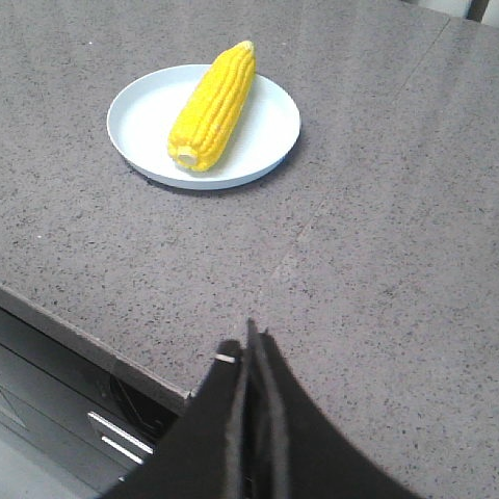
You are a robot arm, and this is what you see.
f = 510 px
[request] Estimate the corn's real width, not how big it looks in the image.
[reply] about 4.9 centimeters
